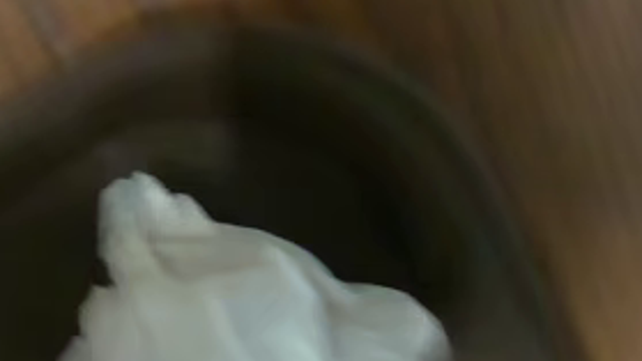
At what distance from the camera does the spot at (x=484, y=164) appear?
Answer: The spot at (x=484, y=164) sits about 14.0 centimetres away.
The spot at (x=228, y=81) from the spot at (x=484, y=164), distance?
Answer: Straight line: 5.1 centimetres.
Straight-line distance, the spot at (x=159, y=155) to the spot at (x=488, y=5)?
Answer: 6.3 centimetres or so.
Any idea how far the spot at (x=410, y=47) is from the spot at (x=208, y=148)?
Answer: 3.9 centimetres or so.
